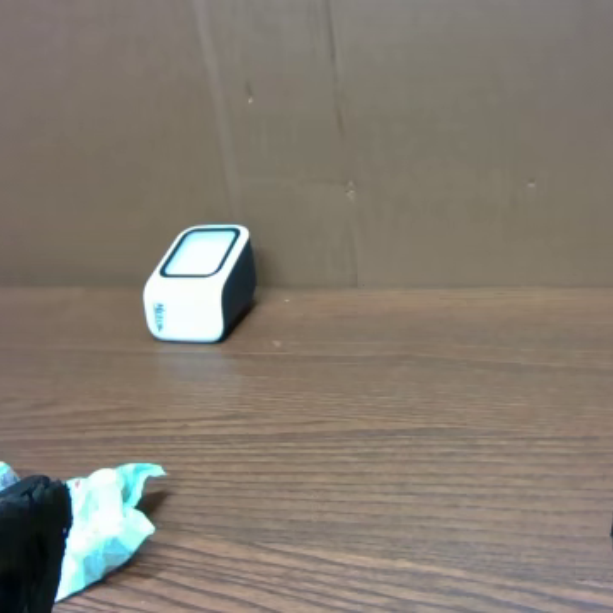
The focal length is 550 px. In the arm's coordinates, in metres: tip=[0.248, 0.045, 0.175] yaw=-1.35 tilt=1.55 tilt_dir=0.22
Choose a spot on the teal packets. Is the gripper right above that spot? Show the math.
Teal packets: pixel (113, 508)
Going straight down, the gripper lands: below the image
Gap right in the image ≈ -0.151 m
Gap up in the image ≈ 0.159 m
Image right, in the arm's axes = (cos(yaw), sin(yaw)) = (cos(-1.35), sin(-1.35)) = (0.219, -0.976)
Image up, in the arm's axes = (-sin(yaw), cos(yaw)) = (0.976, 0.219)
Move = gap right · image right + gap up · image up = -0.151 · (0.219, -0.976) + 0.159 · (0.976, 0.219) = (0.122, 0.182) m
New position = tip + move = (0.248, 0.045) + (0.122, 0.182) = (0.370, 0.227) m
Distance to move = √(0.122² + 0.182²) = 0.219 m
Lined up (within 0.02 m)? 0.219 ≥ 0.02, so no
